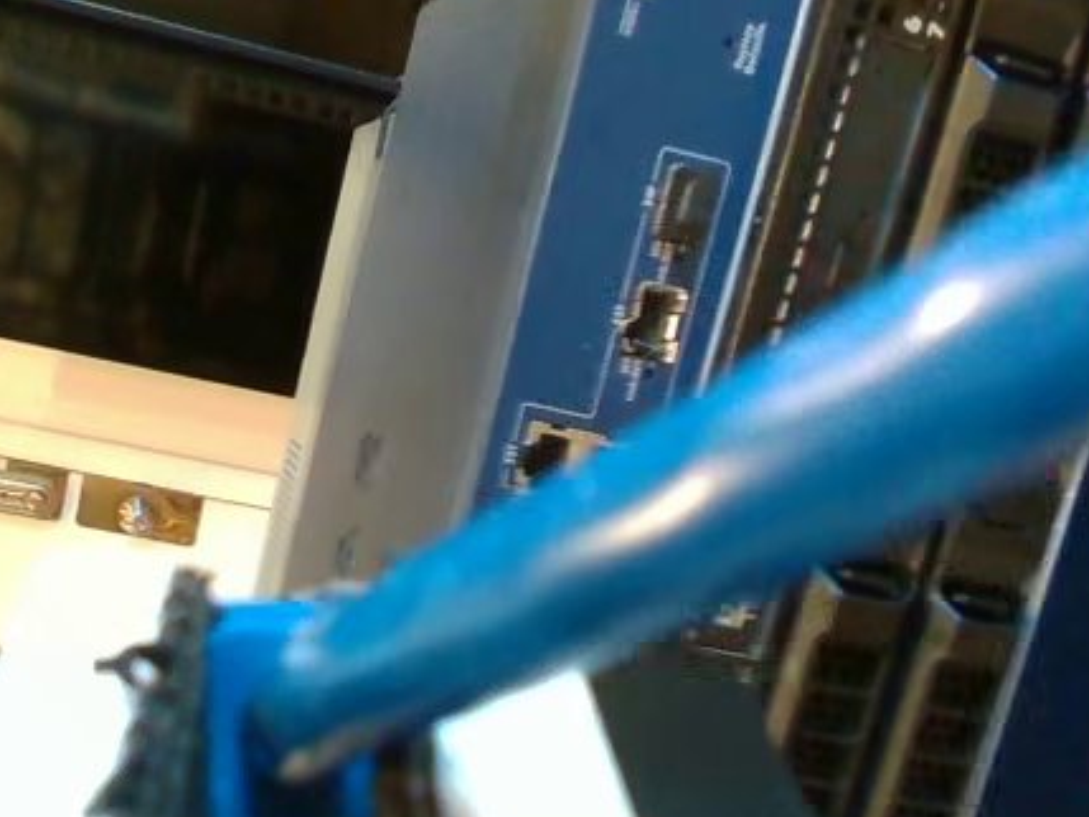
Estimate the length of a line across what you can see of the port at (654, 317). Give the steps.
Actual size ≈ 1.7 cm
Endpoints: (645, 361), (662, 282)
Size in pixels = √((662 − 645)² + (361 − 282)²) = 81 px
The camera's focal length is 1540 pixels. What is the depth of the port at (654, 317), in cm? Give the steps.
Distance = focal length × actual size ÷ size in pixels = 1540 × 1.7 ÷ 81 = 32.3 cm
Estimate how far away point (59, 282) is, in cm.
243.8
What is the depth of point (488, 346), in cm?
34.2
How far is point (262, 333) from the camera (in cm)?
252.6
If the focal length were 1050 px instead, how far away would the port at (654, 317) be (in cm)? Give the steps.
Distance = focal length × actual size ÷ size in pixels = 1050 × 1.7 ÷ 81 = 22.0 cm
